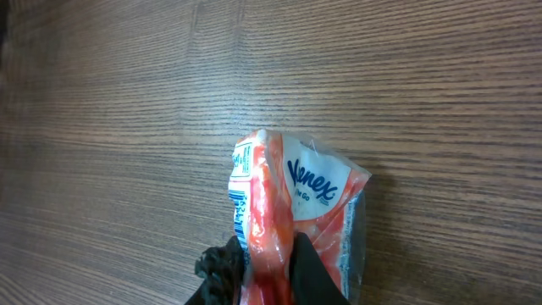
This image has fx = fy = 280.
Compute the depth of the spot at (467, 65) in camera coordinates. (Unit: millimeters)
109 millimeters from the camera.
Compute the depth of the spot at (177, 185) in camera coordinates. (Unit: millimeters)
166 millimeters from the camera.
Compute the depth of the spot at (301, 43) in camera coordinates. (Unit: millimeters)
142 millimeters from the camera.
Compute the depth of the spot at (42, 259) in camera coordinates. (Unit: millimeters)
216 millimeters from the camera.
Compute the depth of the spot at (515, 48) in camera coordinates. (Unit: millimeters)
103 millimeters from the camera.
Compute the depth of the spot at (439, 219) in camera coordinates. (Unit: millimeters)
106 millimeters from the camera.
